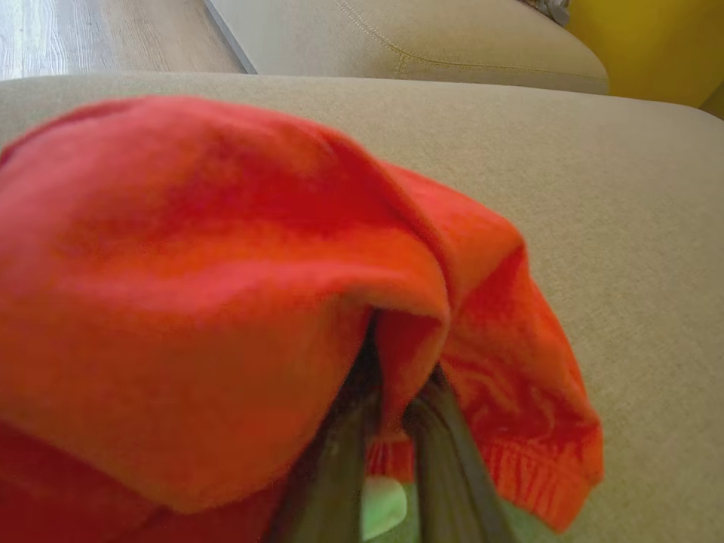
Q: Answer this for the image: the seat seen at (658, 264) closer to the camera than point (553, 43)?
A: yes
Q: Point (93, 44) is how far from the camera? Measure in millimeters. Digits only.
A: 943
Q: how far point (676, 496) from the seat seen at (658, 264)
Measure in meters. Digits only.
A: 0.148
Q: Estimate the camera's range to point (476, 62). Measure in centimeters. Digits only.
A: 48.0
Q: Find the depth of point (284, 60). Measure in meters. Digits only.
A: 0.696
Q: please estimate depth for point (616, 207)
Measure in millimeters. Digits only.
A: 260
